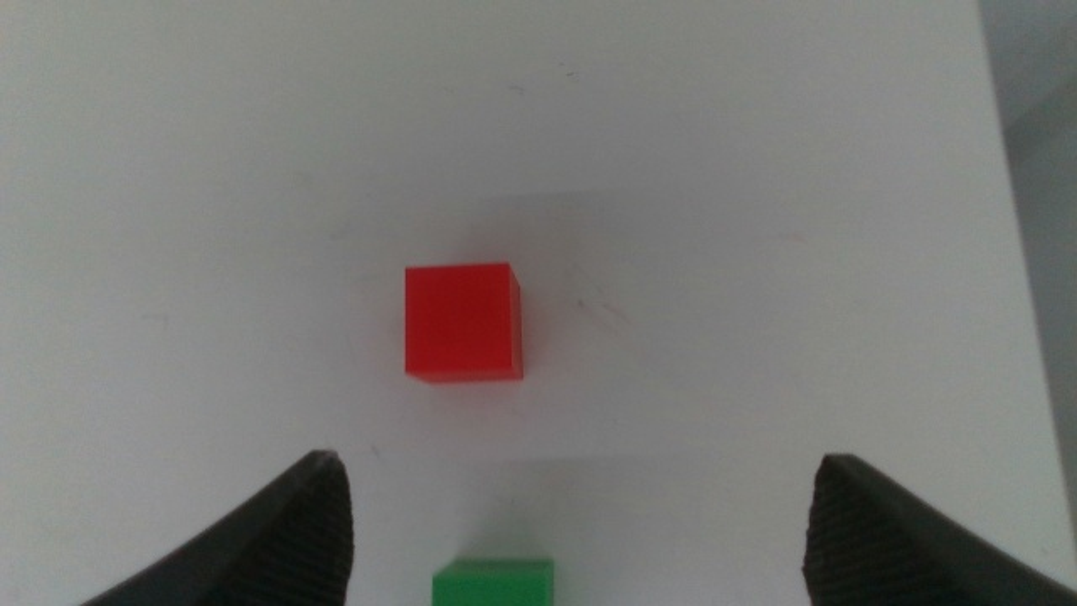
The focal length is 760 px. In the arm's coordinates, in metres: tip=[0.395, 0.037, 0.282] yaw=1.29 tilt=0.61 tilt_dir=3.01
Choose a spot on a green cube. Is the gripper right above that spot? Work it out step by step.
Green cube: pixel (473, 581)
Where the gripper would land: (608, 497)
Error right in the image ≈ -0.058 m
Error up in the image ≈ -0.036 m
Image right, in the arm's axes = (cos(yaw), sin(yaw)) = (cos(1.29), sin(1.29)) = (0.277, 0.961)
Image up, in the arm's axes = (-sin(yaw), cos(yaw)) = (-0.961, 0.277)
Move = error right * image right + error up * image up = -0.058 * (0.277, 0.961) + (-0.036) * (-0.961, 0.277) = (0.019, -0.066) m
Target = tip + move = (0.395, 0.037) + (0.019, -0.066) = (0.414, -0.029) m
Length of the move = sqrt(0.019^2 + (-0.066)^2) = 0.069 m
Lined up (within 0.02 m)? 0.069 >= 0.02, so no
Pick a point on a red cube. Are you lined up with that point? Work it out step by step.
Red cube: pixel (461, 297)
Where the gripper would land: (608, 497)
Error right in the image ≈ -0.064 m
Error up in the image ≈ 0.088 m
Image right, in the arm's axes = (cos(yaw), sin(yaw)) = (cos(1.29), sin(1.29)) = (0.277, 0.961)
Image up, in the arm's axes = (-sin(yaw), cos(yaw)) = (-0.961, 0.277)
Move = error right * image right + error up * image up = -0.064 * (0.277, 0.961) + 0.088 * (-0.961, 0.277) = (-0.102, -0.037) m
Target = tip + move = (0.395, 0.037) + (-0.102, -0.037) = (0.293, 0.000) m
Length of the move = sqrt((-0.102)^2 + (-0.037)^2) = 0.109 m
Lined up (within 0.02 m)? 0.109 >= 0.02, so no
